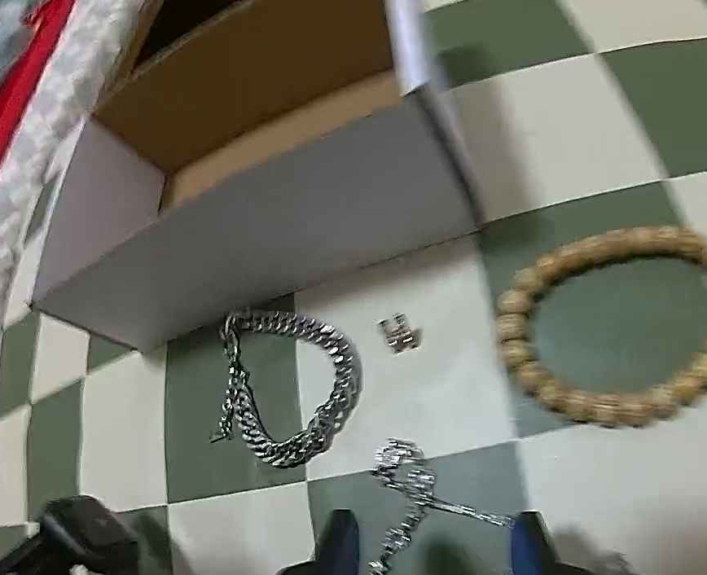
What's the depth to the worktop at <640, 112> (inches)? 6.8 in.
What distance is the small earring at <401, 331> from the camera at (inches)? 6.8 in.
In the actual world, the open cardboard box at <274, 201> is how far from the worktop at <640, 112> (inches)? 5.7 in.
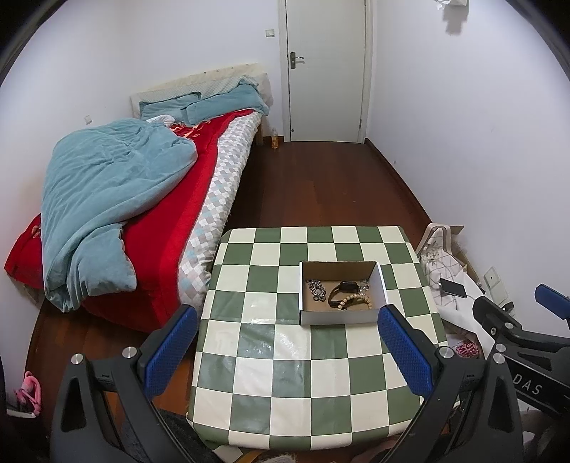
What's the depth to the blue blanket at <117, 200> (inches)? 21.3 in.
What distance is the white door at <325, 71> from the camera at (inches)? 66.0 in.
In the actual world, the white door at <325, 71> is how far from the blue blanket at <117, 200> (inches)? 84.6 in.
